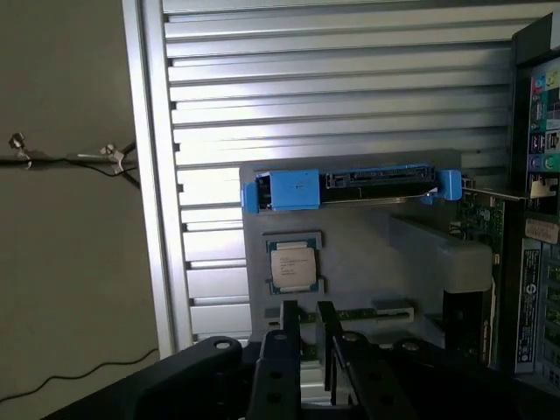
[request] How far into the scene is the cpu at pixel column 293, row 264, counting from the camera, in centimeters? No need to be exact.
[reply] Approximately 33 centimeters.
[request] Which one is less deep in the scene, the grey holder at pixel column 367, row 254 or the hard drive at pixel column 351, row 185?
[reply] The hard drive.
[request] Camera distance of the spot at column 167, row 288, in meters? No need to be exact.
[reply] Approximately 0.35 meters.
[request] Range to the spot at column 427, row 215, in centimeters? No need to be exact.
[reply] Approximately 33 centimeters.
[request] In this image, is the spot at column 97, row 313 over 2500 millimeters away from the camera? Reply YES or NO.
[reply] NO.
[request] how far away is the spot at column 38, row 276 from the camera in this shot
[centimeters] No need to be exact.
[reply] Approximately 119 centimeters.
